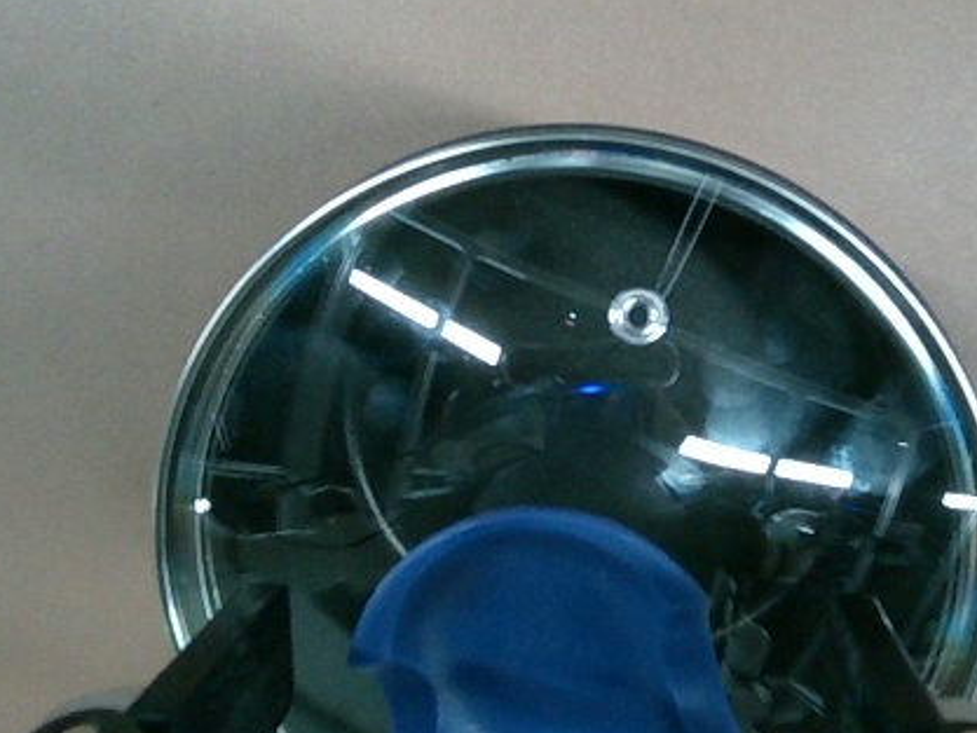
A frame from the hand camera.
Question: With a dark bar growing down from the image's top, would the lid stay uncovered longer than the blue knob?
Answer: No

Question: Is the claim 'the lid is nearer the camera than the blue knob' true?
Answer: No

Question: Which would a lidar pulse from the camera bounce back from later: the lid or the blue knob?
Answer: The lid

